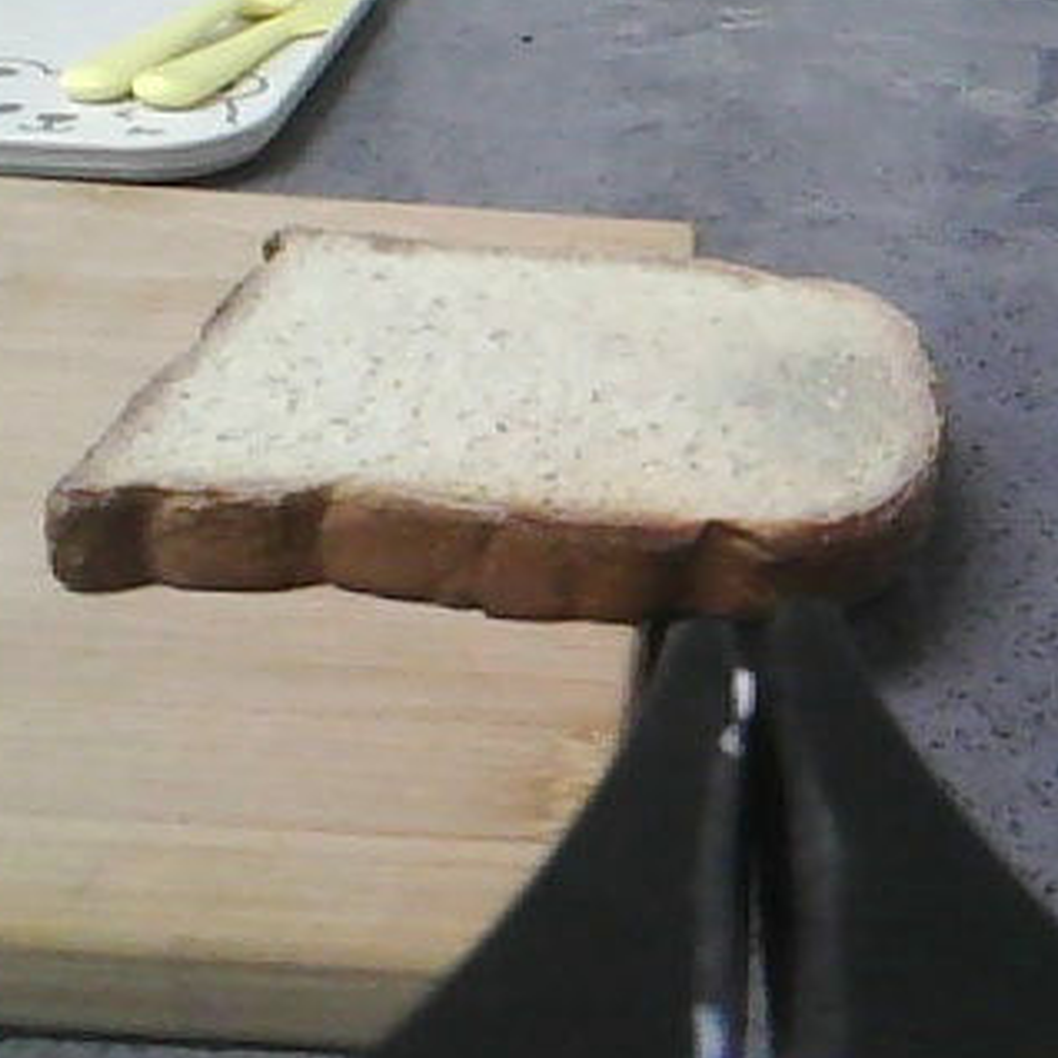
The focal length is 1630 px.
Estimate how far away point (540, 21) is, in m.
0.643
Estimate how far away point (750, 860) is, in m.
0.085
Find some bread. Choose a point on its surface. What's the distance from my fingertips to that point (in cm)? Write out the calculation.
Where the fingertips would meet: pixel (780, 737), depth ≈ 11.7 cm
Bread: pixel (477, 427), depth ≈ 27.4 cm
Ahead = object depth − fingertip depth = 27.4 − 11.7 = 15.7 cm
Right of the fingertips ≈ -4.7 cm
Down from the fingertips ≈ -0.9 cm
Straight-line distance = √(ahead² + right² + down²) = √(15.7² + (-4.7)² + (-0.9)²) = 16.4 cm
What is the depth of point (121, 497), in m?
0.248
